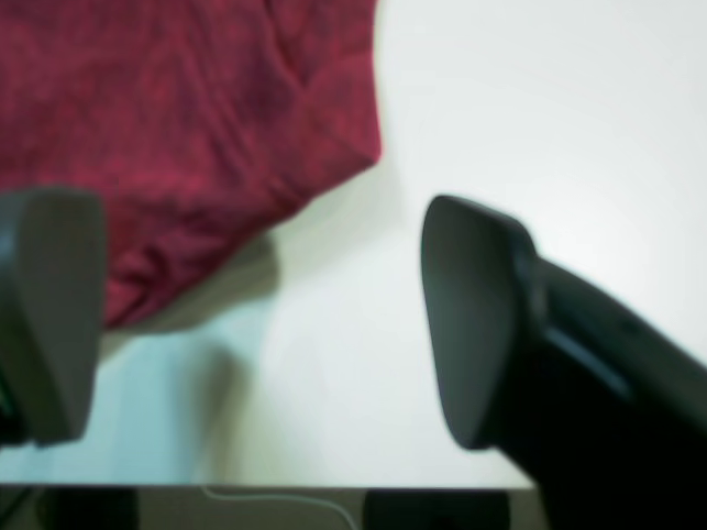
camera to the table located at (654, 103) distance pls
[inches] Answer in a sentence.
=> In camera coordinates, the table located at (654, 103) has a depth of 7.4 in.
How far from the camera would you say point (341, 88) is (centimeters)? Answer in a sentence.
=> The camera sees point (341, 88) at a depth of 15.0 cm.
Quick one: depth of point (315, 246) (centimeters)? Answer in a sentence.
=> Relative to the camera, point (315, 246) sits at a depth of 15.9 cm.
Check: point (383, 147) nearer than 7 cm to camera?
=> no
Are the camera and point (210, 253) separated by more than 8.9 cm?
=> yes
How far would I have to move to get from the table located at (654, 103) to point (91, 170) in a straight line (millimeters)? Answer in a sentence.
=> The distance of the table located at (654, 103) from point (91, 170) is about 157 mm.
